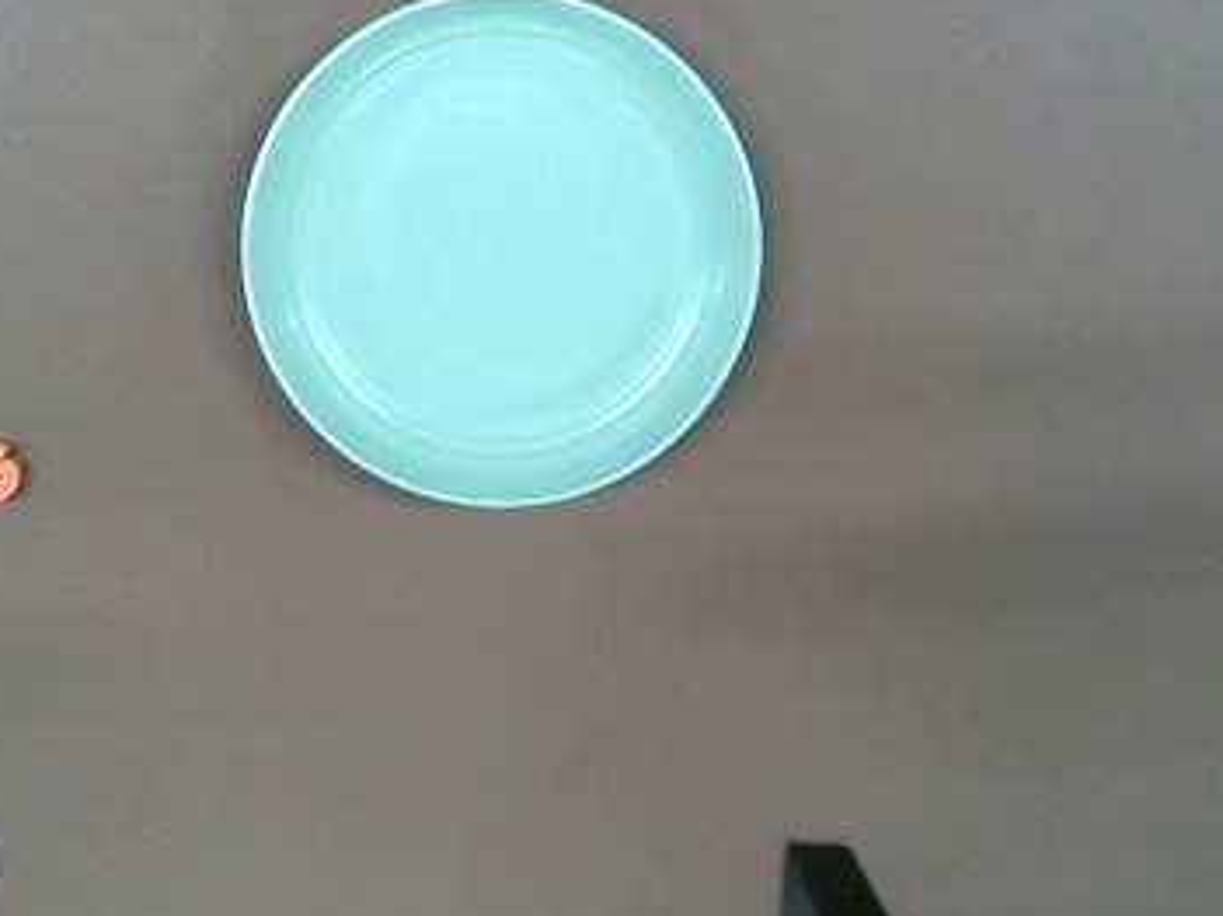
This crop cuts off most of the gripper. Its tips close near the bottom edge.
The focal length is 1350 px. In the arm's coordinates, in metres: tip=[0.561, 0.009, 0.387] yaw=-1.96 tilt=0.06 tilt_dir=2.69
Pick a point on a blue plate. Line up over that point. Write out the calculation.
Blue plate: at (503, 228)
Spot straight below the gripper: (453, 362)
Offset right in the image ≈ 0.020 m
Offset up in the image ≈ 0.054 m
Image right, in the arm's axes = (cos(yaw), sin(yaw)) = (cos(-1.96), sin(-1.96)) = (-0.379, -0.925)
Image up, in the arm's axes = (-sin(yaw), cos(yaw)) = (0.925, -0.379)
Move = offset right × image right + offset up × image up = 0.020 × (-0.379, -0.925) + 0.054 × (0.925, -0.379) = (0.042, -0.039) m
Goal = tip + move = (0.561, 0.009) + (0.042, -0.039) = (0.603, -0.030) m
Length of the move = √(0.042² + (-0.039)²) = 0.057 m
Lined up already (within 0.02 m)? 0.057 ≥ 0.02, so no
